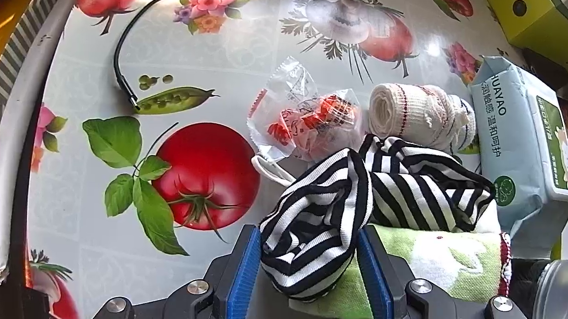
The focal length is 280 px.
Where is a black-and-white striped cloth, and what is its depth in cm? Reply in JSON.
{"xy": [393, 181], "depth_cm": 14.4}
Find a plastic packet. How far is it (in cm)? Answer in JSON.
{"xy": [301, 123], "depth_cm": 16.0}
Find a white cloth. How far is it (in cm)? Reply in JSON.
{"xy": [424, 115], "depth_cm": 16.5}
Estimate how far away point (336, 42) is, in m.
0.21
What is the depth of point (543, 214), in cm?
16.0
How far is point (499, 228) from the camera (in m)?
0.17
